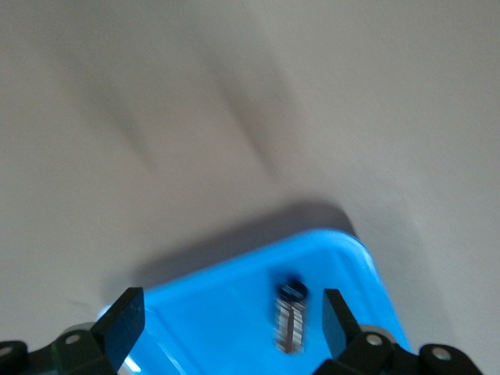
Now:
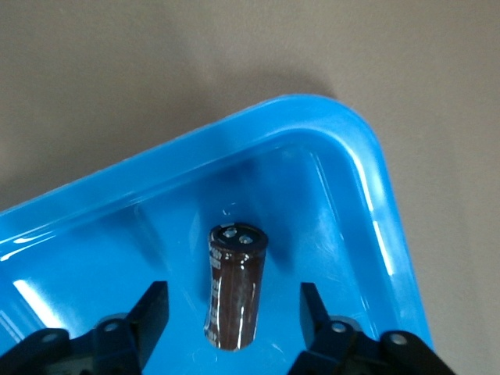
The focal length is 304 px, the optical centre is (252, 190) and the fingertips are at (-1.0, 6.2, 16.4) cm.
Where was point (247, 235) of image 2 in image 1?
[298, 291]
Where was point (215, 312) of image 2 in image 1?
[279, 333]
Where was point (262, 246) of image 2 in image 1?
[307, 298]
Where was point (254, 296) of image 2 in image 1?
[302, 322]
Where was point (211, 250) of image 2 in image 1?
[276, 299]
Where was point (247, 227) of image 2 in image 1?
[297, 284]
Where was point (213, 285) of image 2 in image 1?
[277, 318]
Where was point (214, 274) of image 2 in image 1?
[278, 312]
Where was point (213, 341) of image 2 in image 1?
[279, 348]
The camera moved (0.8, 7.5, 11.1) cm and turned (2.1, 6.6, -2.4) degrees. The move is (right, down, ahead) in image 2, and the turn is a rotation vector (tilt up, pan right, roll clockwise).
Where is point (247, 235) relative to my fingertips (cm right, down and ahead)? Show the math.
Match in image 1: (298, 291)
Lens distortion: small
Corrected for the turn = (298, 291) rotated by (-2.1, -6.6, 2.4) degrees = (259, 304)
Parallax in y = 304 - 235 = 69 px
Pixels from centre = 304 - 190 = 114 px
Depth = (focal length * move down - pixels from centre * move ahead) / parallax = (304 * 7.5 - 114 * 11.1) / 69 = (2280 - 1265.4) / 69 = 1014.6 / 69 = 14.7 cm
Right of the camera = (x - centre x) * depth / focal length = (247 - 252) * 14.7 / 304 = -0.2 cm
Down from the camera = (y - centre y) * depth / focal length = (235 - 190) * 14.7 / 304 = 2.2 cm
From the fingertips = (right, down, depth) - fingertips = (-0.2, 2.2, 14.7) - (-1.0, 6.2, 16.4) = (0.8, -4.0, -1.7) cm
Between the fingers? no
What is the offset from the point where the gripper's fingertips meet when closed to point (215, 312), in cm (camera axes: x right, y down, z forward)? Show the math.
Match in image 1: (279, 333)
Lens distortion: small
Corrected for the turn = (279, 333) rotated by (-2.1, -6.6, 2.4) degrees = (238, 347)
Parallax in y = 347 - 312 = 35 px
Pixels from centre = 347 - 190 = 157 px
Depth = (focal length * move down - pixels from centre * move ahead) / parallax = (304 * 7.5 - 157 * 11.1) / 35 = (2280 - 1742.7) / 35 = 537.3 / 35 = 15.4 cm
Right of the camera = (x - centre x) * depth / focal length = (215 - 252) * 15.4 / 304 = -1.9 cm
Down from the camera = (y - centre y) * depth / focal length = (312 - 190) * 15.4 / 304 = 6.2 cm
From the fingertips = (right, down, depth) - fingertips = (-1.9, 6.2, 15.4) - (-1.0, 6.2, 16.4) = (-0.9, 0.0, -1.0) cm
Between the fingers? yes
